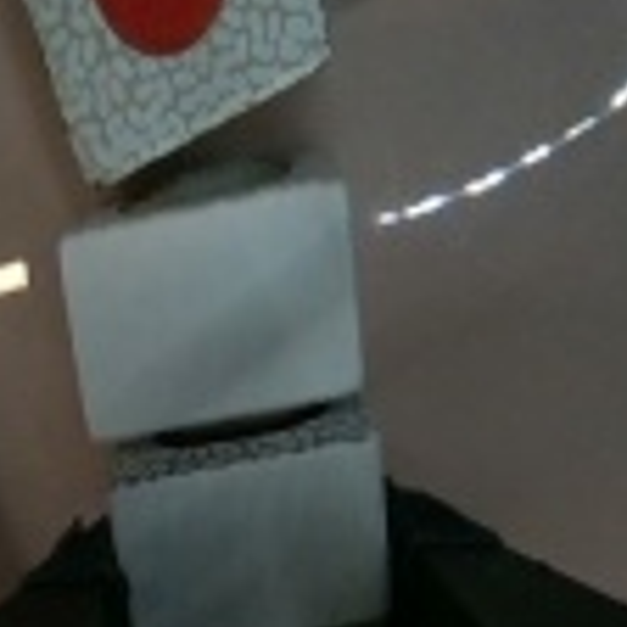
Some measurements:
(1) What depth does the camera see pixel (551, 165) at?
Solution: roughly 16.1 centimetres
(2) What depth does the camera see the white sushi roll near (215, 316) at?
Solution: roughly 11.2 centimetres
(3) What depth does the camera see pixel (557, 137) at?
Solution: roughly 16.1 centimetres
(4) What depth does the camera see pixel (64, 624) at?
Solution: roughly 9.6 centimetres
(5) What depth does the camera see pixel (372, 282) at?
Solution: roughly 16.2 centimetres
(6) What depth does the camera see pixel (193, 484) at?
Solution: roughly 11.1 centimetres
